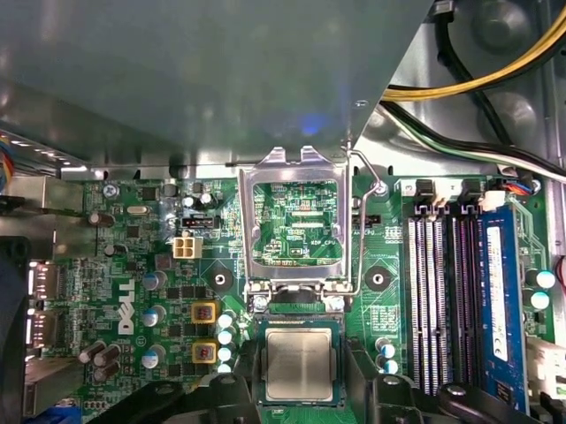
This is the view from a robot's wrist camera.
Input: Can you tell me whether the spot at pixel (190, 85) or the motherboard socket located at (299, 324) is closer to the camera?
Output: The spot at pixel (190, 85)
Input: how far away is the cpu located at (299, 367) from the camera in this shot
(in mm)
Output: Approximately 158 mm
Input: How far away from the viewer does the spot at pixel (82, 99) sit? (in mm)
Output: Approximately 102 mm
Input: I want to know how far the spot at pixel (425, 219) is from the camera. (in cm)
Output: Approximately 16.2 cm
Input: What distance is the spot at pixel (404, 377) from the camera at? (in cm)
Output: Approximately 11.3 cm
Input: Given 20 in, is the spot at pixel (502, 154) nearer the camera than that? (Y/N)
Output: Y
